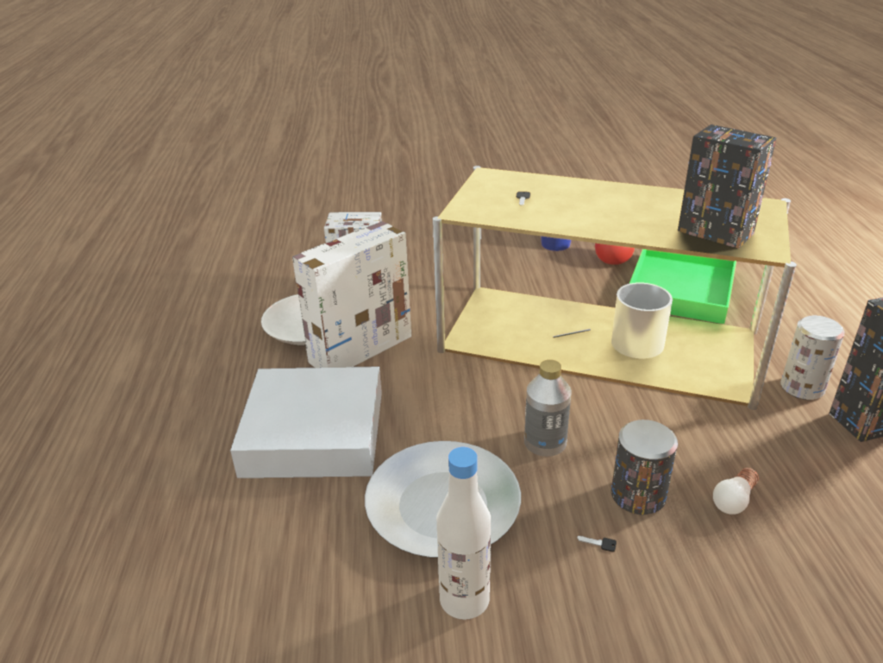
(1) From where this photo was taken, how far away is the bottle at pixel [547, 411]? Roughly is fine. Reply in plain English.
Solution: 1.06m, roughly.
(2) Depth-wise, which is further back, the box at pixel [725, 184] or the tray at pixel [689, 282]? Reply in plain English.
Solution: The tray is further away.
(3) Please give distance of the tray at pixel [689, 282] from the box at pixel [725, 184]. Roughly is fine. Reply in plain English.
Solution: Just about 0.47m.
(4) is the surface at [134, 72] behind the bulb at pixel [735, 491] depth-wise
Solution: yes
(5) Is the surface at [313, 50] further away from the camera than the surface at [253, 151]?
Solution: yes
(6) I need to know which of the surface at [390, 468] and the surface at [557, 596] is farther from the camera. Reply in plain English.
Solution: the surface at [390, 468]
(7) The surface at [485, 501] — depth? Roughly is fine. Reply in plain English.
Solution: About 1.03m.
